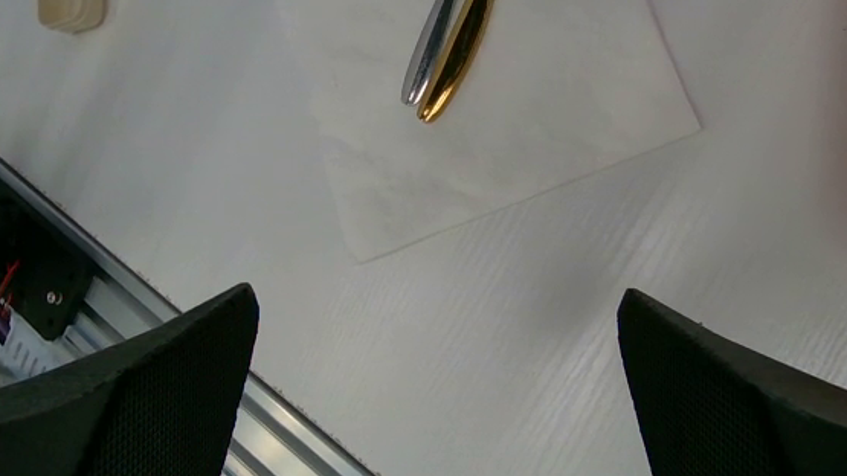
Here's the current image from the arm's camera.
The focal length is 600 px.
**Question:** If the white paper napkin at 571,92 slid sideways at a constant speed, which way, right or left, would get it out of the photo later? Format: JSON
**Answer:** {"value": "left"}

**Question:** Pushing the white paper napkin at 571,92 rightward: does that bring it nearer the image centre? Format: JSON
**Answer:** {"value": "no"}

